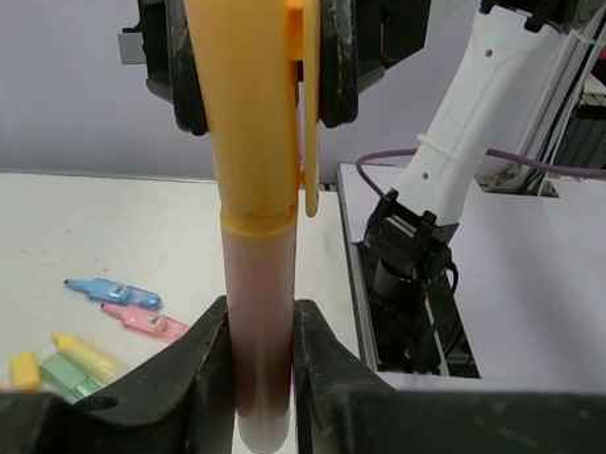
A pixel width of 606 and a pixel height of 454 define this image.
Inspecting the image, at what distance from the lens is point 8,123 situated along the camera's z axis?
2.482 feet

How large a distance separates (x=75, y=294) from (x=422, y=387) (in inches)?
15.70

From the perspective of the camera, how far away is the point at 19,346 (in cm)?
51.8

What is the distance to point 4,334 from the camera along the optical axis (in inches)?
20.78

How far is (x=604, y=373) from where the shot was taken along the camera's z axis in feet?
1.925

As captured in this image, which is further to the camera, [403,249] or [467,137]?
[403,249]

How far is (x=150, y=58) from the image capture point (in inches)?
6.07

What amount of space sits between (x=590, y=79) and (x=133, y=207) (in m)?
0.998

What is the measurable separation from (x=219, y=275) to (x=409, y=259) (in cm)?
23.6

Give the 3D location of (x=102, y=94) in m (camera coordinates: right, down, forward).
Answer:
(-0.288, -0.190, 0.739)

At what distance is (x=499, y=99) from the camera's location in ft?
1.480

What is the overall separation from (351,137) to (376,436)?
2.632ft

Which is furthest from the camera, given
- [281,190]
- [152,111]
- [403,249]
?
[152,111]

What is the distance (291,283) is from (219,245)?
573mm

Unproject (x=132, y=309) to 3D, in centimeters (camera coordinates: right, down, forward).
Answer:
(-18.9, 9.2, 56.3)

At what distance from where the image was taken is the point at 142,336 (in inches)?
21.54

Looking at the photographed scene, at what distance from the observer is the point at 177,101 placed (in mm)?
84

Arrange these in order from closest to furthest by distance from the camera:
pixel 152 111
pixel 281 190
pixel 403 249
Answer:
pixel 281 190, pixel 403 249, pixel 152 111

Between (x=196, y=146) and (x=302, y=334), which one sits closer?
(x=302, y=334)

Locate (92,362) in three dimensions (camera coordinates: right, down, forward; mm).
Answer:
(-210, 135, 502)

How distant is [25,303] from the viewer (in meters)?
0.563

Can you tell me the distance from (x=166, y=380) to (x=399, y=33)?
231 mm

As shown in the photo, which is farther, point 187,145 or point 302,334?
point 187,145
